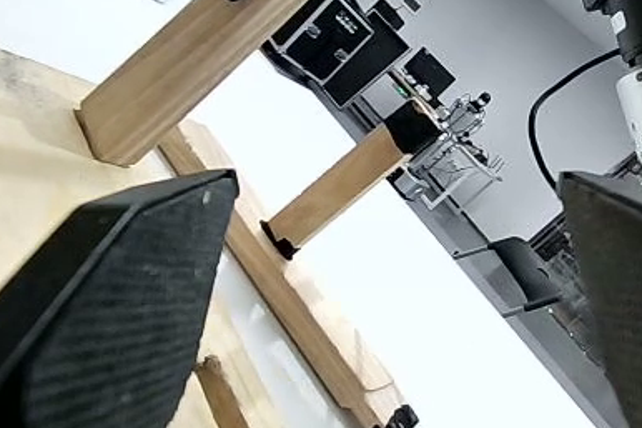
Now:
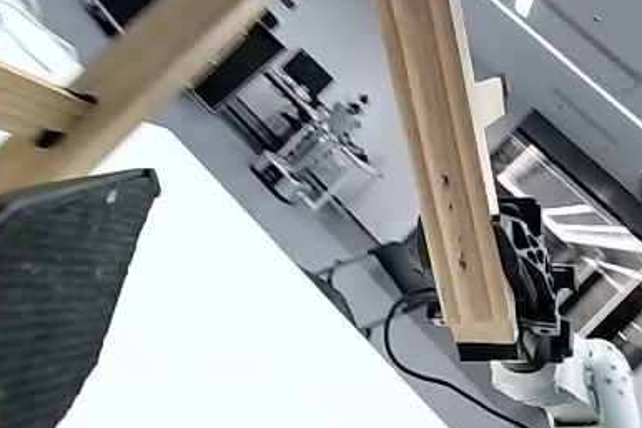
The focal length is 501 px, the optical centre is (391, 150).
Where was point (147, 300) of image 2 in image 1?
hidden
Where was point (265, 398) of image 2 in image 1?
[401, 323]
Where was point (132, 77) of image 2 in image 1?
out of view
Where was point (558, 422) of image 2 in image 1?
out of view
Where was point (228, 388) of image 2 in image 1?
[368, 303]
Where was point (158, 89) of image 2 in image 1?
out of view
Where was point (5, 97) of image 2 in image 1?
out of view
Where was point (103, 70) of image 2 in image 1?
out of view
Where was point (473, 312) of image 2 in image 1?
out of view
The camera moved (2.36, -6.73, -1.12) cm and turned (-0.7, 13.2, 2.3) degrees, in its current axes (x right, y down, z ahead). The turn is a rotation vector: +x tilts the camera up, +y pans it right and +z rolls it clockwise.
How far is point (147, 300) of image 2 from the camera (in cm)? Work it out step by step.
In image 1: hidden, so can't triangulate
Estimated depth ≈ 40.0 cm
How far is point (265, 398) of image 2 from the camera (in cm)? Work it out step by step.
In image 1: (401, 323)
Lens distortion: small
Corrected for the turn = (401, 323) rotated by (0.7, -13.2, -2.3) degrees = (291, 321)
Shift in y = 321 − 398 = -77 px
Pixels from centre = 321 − 150 = 171 px
Depth = (focal length × move down − pixels from centre × move ahead) / shift = (501 × (-6.73) − 171 × (-1.12)) / (-77) = (-3371.73 − (-191.52)) / (-77) = -3180.21 / (-77) = 41.3 cm
